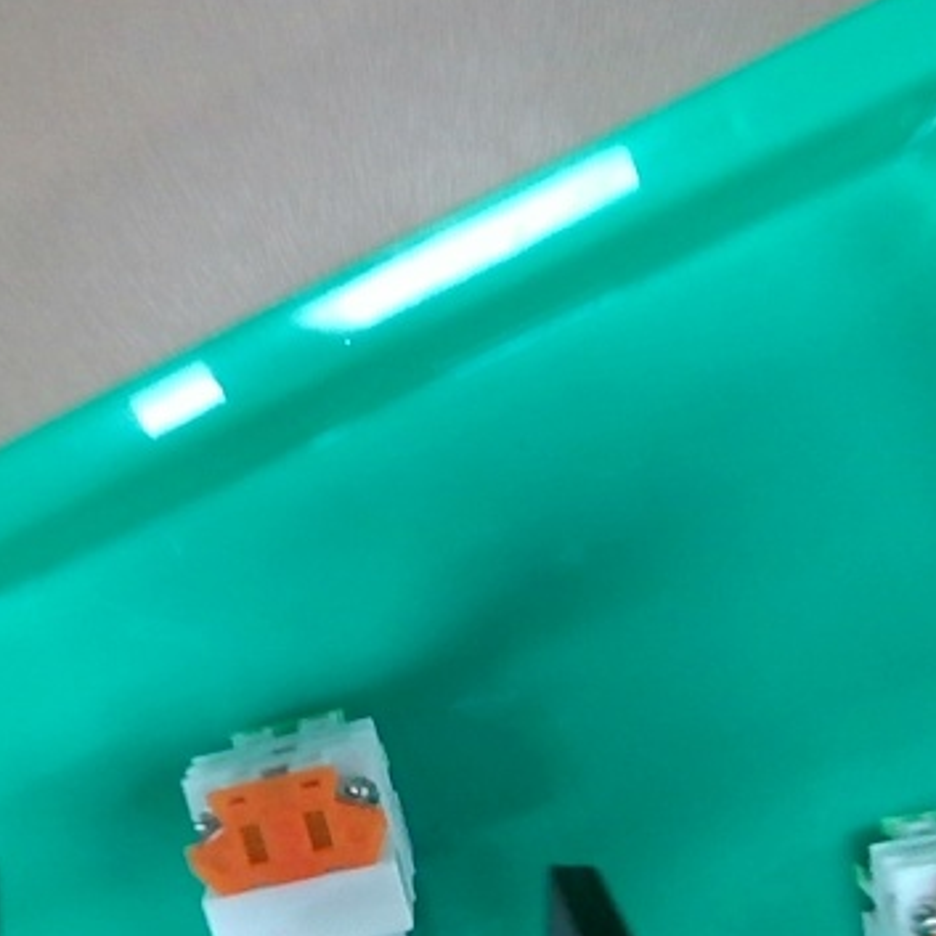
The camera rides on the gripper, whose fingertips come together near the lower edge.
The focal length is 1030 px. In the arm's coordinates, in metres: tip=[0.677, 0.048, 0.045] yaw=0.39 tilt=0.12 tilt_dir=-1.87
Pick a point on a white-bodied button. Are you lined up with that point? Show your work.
White-bodied button: at (303, 881)
Going straight down, the gripper lands at: (288, 833)
Gap right in the image ≈ 0.002 m
Gap up in the image ≈ -0.007 m
Image right, in the arm's axes = (cos(yaw), sin(yaw)) = (cos(0.39), sin(0.39)) = (0.925, 0.380)
Image up, in the arm's axes = (-sin(yaw), cos(yaw)) = (-0.380, 0.925)
Move = gap right · image right + gap up · image up = 0.002 · (0.925, 0.380) + (-0.007) · (-0.380, 0.925) = (0.005, -0.006) m
Goal = tip + move = (0.677, 0.048) + (0.005, -0.006) = (0.682, 0.042) m
Distance to move = √(0.005² + (-0.006)²) = 0.008 m
Lined up (within 0.02 m)? 0.008 < 0.02, so yes
